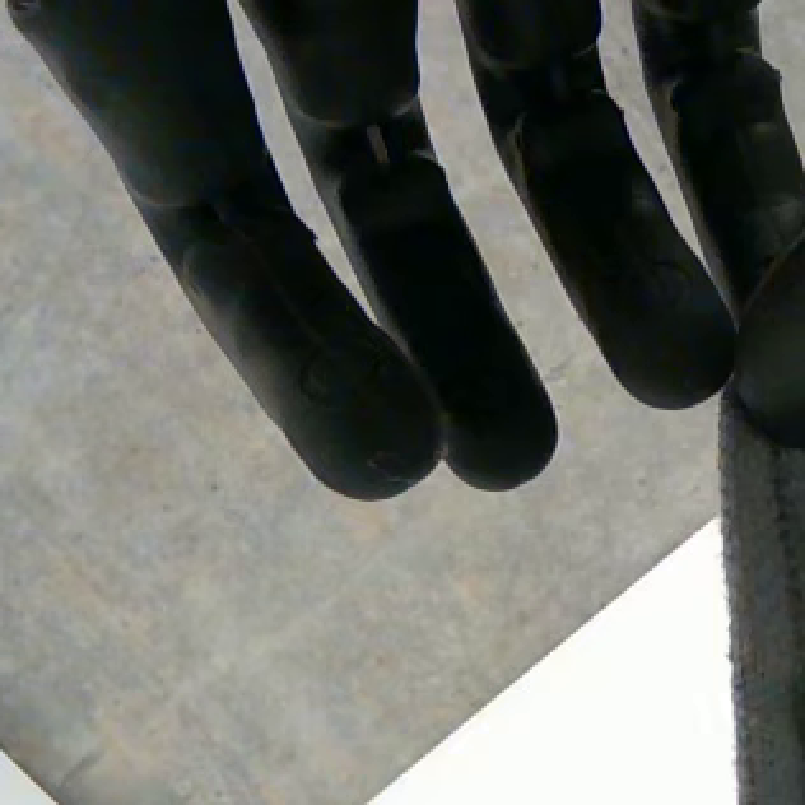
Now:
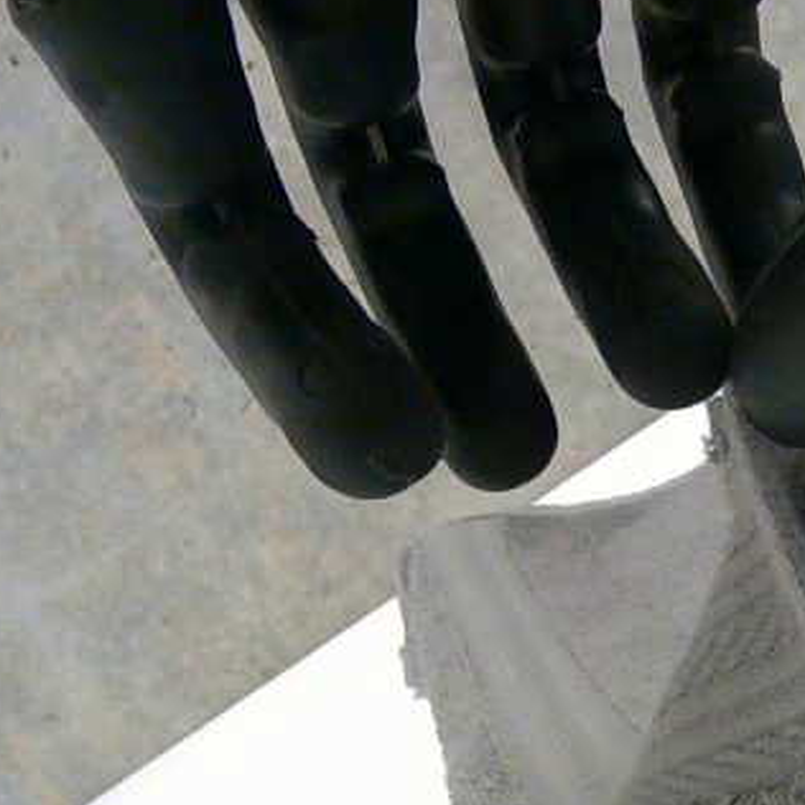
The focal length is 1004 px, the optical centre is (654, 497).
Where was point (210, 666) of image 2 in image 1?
[423, 700]
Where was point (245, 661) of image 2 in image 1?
[455, 693]
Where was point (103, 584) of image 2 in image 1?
[322, 632]
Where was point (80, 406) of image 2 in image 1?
[286, 470]
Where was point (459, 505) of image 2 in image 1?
[640, 528]
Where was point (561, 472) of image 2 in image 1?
hidden
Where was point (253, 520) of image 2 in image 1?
[450, 561]
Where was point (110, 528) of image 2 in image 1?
[324, 580]
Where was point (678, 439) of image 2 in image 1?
out of view
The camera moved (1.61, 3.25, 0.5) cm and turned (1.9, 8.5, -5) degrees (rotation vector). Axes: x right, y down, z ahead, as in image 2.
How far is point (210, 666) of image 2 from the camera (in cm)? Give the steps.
Match in image 1: (423, 700)
Lens distortion: small
With the camera's turn undone = (423, 700) rotated by (-1.9, -8.5, 5) degrees = (238, 717)
Shift in y = 717 − 666 = 51 px
Pixels from centre = 717 − 497 = 220 px
Depth = (focal length × move down − pixels from centre × move ahead) ÷ shift = (1004 × 3.25 − 220 × 0.5) ÷ 51 = (3263 − 110) ÷ 51 = 3153 ÷ 51 = 61.8 cm
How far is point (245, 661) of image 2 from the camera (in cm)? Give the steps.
Match in image 1: (455, 693)
Lens distortion: small
With the camera's turn undone = (455, 693) rotated by (-1.9, -8.5, 5) degrees = (273, 711)
Shift in y = 711 − 661 = 50 px
Pixels from centre = 711 − 497 = 214 px
Depth = (focal length × move down − pixels from centre × move ahead) ÷ shift = (1004 × 3.25 − 214 × 0.5) ÷ 50 = (3263 − 107) ÷ 50 = 3156 ÷ 50 = 63.1 cm
